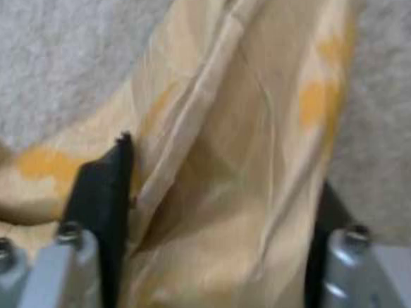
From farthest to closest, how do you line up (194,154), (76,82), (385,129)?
(76,82) → (385,129) → (194,154)

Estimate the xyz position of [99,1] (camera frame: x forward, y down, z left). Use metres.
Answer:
(0.196, -0.067, 0.062)

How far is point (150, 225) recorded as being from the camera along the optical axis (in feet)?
0.363

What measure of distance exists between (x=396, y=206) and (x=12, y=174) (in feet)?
0.456

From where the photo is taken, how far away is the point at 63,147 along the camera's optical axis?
5.10 inches

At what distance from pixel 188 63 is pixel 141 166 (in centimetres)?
3.0

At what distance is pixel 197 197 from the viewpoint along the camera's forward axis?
10.8 centimetres

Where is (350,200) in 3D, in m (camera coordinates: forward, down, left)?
(0.127, 0.012, -0.050)

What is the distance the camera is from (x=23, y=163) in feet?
0.421

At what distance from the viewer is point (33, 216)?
12.1cm

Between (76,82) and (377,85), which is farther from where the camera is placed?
(76,82)

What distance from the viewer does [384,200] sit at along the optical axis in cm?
12.4

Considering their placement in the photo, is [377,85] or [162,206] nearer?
[162,206]

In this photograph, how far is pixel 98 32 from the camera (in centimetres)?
18.8

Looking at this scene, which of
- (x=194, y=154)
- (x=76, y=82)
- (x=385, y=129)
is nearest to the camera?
(x=194, y=154)

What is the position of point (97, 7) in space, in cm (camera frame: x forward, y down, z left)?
(19.5, -6.4, 6.3)

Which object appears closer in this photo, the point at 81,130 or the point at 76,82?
the point at 81,130

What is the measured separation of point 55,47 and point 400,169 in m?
0.177

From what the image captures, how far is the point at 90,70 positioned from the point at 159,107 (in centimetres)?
8.3

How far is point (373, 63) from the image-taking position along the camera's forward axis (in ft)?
0.460

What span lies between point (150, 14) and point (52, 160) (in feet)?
0.278

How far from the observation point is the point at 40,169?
0.126m
